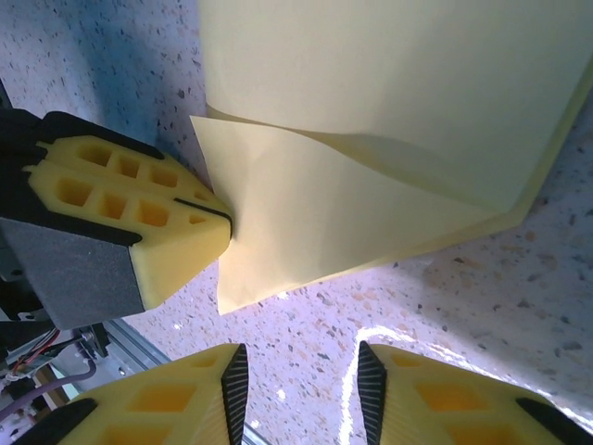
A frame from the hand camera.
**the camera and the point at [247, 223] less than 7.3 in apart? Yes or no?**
yes

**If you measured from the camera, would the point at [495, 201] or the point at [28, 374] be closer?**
point at [495, 201]

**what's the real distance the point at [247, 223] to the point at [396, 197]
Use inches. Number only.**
2.4

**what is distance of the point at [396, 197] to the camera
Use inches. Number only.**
3.6

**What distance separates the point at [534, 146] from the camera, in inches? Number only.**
2.7

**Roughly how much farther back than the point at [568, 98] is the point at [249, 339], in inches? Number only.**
4.4

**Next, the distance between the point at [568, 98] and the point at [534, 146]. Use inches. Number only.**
0.4

